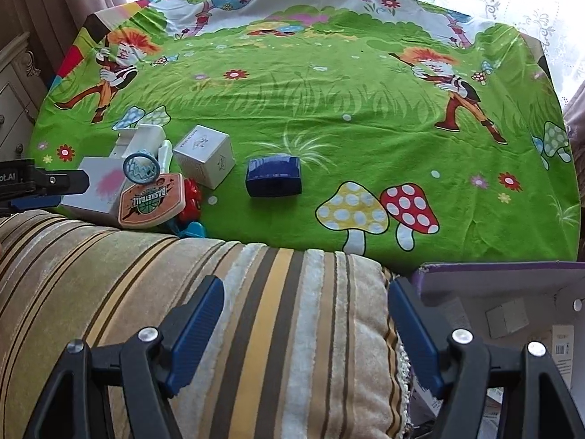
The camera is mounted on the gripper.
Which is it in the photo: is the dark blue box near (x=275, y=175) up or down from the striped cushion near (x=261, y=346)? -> Up
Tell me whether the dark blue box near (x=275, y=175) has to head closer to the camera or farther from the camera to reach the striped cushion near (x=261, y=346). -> Closer
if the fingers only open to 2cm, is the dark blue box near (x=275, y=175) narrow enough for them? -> No
